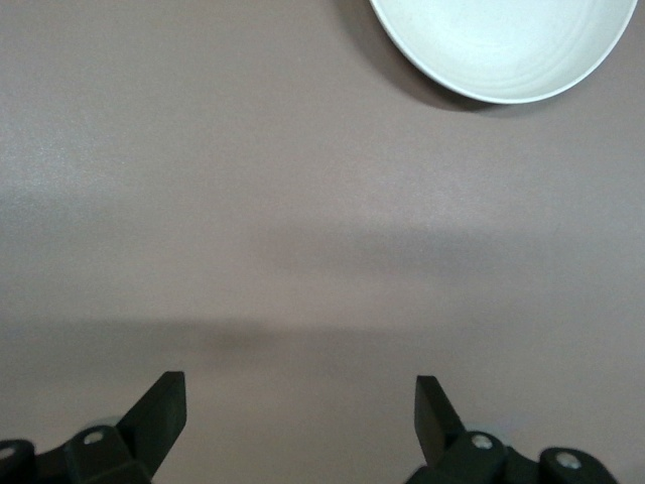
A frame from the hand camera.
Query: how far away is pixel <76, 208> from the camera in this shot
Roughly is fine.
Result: The depth is 22 cm.
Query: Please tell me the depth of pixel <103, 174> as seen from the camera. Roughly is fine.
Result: 22 cm from the camera.
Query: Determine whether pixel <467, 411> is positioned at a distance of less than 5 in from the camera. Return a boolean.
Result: False
